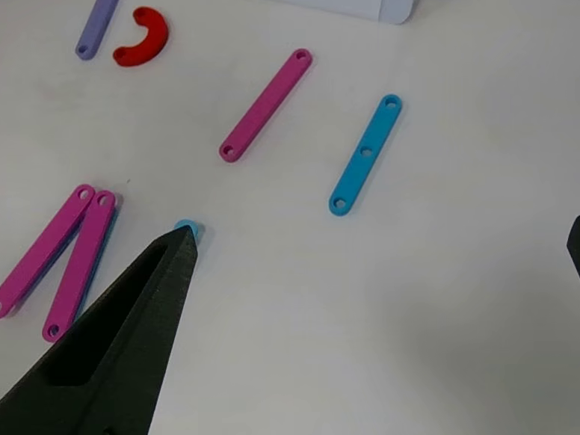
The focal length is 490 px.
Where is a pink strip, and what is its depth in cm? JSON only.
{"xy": [290, 73], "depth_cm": 43.3}
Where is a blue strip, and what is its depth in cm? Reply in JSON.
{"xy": [356, 173], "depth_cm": 39.3}
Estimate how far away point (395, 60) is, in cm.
43.6
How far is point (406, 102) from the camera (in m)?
0.420
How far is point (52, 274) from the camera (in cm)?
40.2
